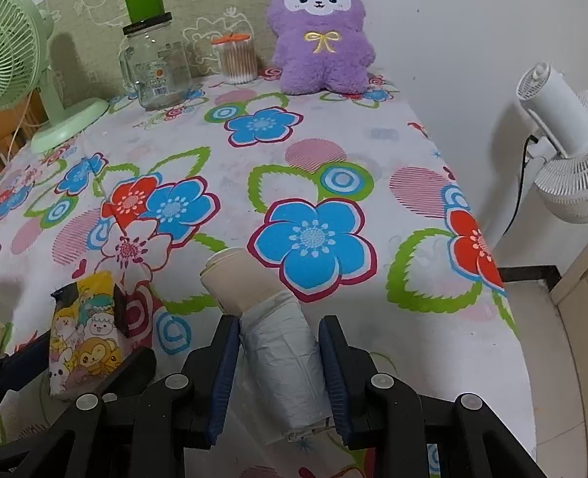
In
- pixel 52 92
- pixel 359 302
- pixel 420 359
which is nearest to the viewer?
pixel 420 359

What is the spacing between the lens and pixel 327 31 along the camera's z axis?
0.314m

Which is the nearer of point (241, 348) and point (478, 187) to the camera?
point (241, 348)

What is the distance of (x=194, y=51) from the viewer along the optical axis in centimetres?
43.7

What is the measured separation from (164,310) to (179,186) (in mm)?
121

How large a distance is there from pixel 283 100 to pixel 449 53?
1.139ft

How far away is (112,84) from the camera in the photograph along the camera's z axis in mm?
466

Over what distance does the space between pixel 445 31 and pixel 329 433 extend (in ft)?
1.925

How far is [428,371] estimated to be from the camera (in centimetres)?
12.9

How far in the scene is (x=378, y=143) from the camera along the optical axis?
27.0cm

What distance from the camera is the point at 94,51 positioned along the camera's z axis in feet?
1.328

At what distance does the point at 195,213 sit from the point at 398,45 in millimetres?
459

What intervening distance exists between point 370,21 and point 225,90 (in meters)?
0.272

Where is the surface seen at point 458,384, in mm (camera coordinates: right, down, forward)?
(84, 72, 122)

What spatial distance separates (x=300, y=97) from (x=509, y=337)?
0.344 metres

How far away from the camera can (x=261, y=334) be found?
112mm

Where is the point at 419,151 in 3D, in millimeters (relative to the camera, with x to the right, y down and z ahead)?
(119, -82, 259)

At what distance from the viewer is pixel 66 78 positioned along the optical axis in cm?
43.2

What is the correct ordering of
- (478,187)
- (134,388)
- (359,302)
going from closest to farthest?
(134,388), (359,302), (478,187)

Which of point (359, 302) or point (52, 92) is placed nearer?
point (359, 302)

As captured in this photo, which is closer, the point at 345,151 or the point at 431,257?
the point at 431,257

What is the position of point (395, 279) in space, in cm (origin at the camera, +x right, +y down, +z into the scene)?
(5.9, 2.3, 16.8)

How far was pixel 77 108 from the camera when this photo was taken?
419 millimetres
